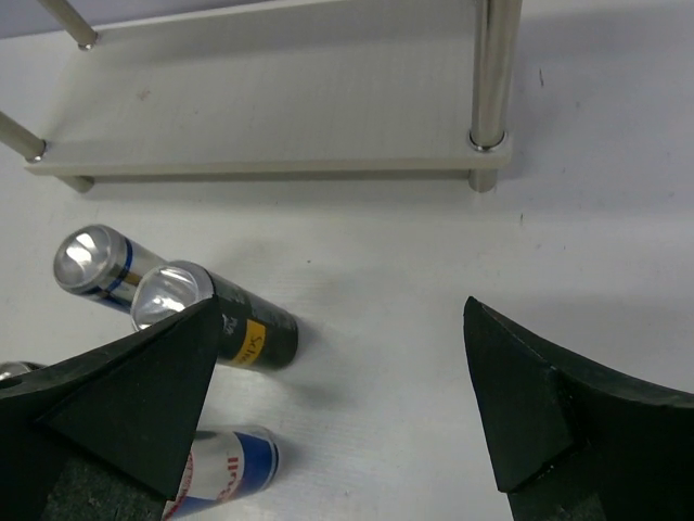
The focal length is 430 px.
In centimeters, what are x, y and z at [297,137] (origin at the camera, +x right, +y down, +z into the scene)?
(-5.2, -10.7, 37.9)

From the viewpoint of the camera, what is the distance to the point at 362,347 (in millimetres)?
360

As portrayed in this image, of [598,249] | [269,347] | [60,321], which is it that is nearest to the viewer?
[269,347]

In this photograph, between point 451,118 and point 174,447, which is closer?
point 174,447

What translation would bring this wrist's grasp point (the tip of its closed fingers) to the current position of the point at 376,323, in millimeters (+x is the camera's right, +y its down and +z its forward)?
(23, 37, 216)

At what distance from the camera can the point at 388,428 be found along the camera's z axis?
0.332 m

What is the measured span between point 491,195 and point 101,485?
36.4cm

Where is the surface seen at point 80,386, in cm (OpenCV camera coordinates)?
(-5.0, 2.3, 7.6)

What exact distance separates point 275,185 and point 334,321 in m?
0.163

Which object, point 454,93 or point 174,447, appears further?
point 454,93

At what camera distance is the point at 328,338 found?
37.1 centimetres

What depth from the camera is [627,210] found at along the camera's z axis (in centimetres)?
35.5

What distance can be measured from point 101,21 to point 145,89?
0.893 feet

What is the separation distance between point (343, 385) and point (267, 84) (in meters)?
0.292

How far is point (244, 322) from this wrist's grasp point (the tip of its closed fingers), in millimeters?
148

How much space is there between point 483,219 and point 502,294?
0.071m

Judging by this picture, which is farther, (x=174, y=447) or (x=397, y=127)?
(x=397, y=127)

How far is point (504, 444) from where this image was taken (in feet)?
0.350

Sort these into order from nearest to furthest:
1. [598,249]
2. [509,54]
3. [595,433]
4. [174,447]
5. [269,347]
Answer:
1. [595,433]
2. [174,447]
3. [509,54]
4. [269,347]
5. [598,249]

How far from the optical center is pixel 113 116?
1.460ft

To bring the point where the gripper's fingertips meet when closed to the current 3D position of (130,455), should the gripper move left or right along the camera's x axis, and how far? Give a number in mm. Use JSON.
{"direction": "left", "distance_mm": 44}

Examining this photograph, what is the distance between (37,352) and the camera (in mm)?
433

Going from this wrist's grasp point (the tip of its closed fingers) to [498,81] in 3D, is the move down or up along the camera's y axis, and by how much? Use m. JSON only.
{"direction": "up", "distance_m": 0.132}

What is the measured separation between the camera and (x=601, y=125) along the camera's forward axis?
39.0cm

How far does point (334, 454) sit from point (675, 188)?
0.355 meters

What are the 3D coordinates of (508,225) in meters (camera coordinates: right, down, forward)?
(0.133, -0.029, 0.373)

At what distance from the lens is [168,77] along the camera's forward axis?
17.78 inches
